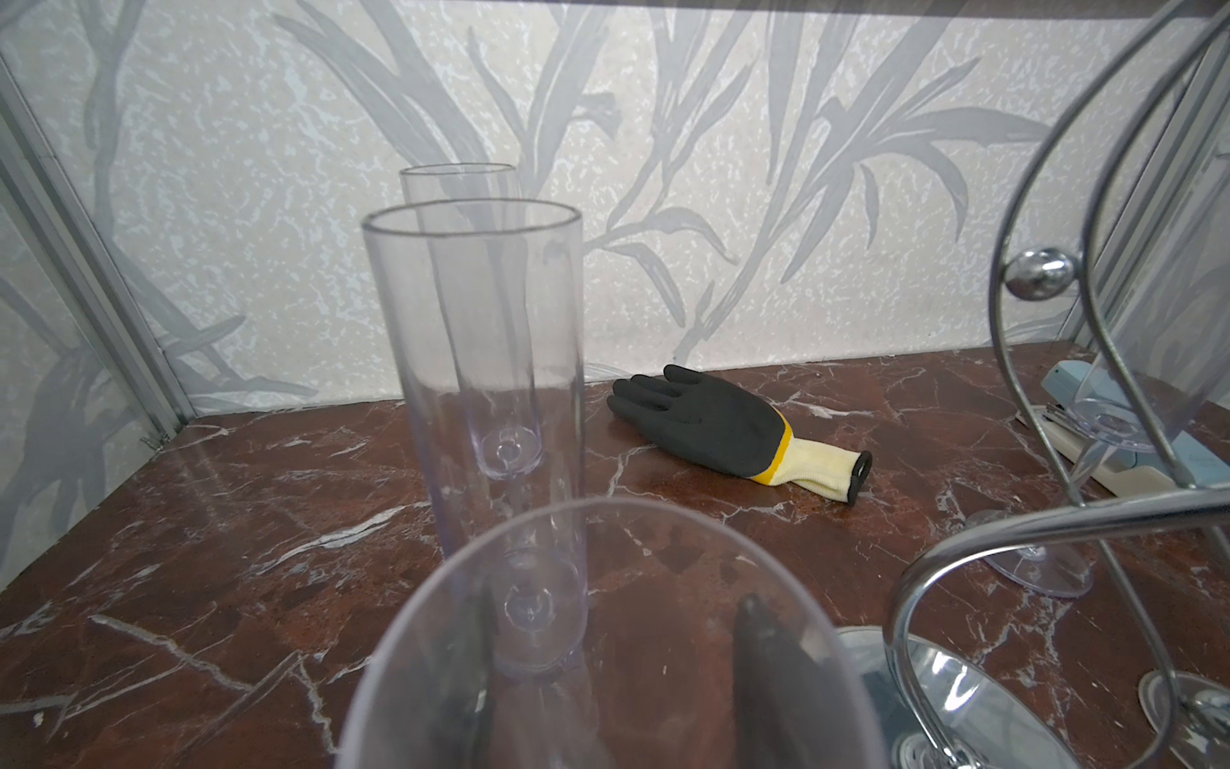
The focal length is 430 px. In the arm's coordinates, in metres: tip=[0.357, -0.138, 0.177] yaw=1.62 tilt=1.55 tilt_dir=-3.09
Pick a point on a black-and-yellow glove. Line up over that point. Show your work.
Black-and-yellow glove: pixel (698, 414)
Spot straight below the gripper: below the image
Error right in the image: about 0.084 m
Error up in the image: about 0.284 m
Image right, in the arm's axes = (cos(yaw), sin(yaw)) = (cos(1.62), sin(1.62)) = (-0.049, 0.999)
Image up, in the arm's axes = (-sin(yaw), cos(yaw)) = (-0.999, -0.049)
Move = error right * image right + error up * image up = 0.084 * (-0.049, 0.999) + 0.284 * (-0.999, -0.049) = (-0.288, 0.070) m
New position = tip + move = (0.357, -0.138) + (-0.288, 0.070) = (0.069, -0.068) m
Length of the move = sqrt((-0.288)^2 + 0.070^2) = 0.296 m
Lined up before moving (within 0.02 m)? 0.296 >= 0.02, so no
